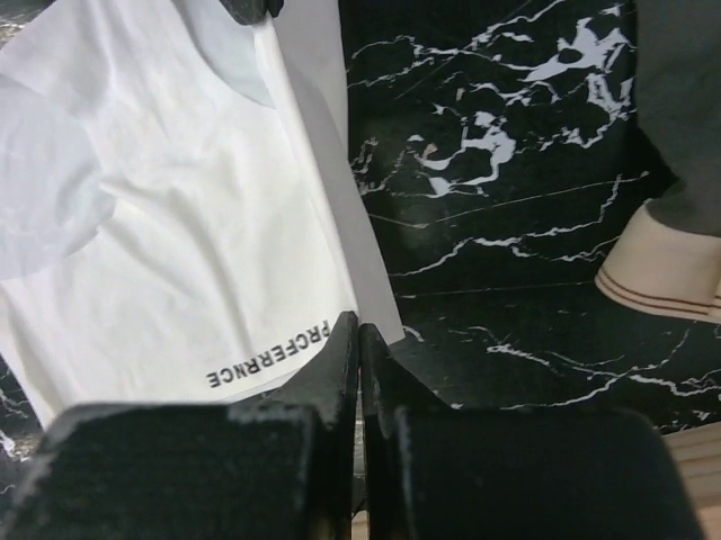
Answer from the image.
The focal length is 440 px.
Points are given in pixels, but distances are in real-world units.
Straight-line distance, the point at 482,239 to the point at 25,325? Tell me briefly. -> My estimate is 26.6 cm.
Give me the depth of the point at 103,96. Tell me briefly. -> About 22.7 cm.
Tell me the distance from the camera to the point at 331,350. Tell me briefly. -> It's roughly 11.3 cm from the lens.
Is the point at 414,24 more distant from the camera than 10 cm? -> yes
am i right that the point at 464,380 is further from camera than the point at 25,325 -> no
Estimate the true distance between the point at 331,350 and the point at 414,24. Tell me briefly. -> Best guess: 15.6 cm.
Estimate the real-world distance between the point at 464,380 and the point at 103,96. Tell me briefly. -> About 23.3 cm.
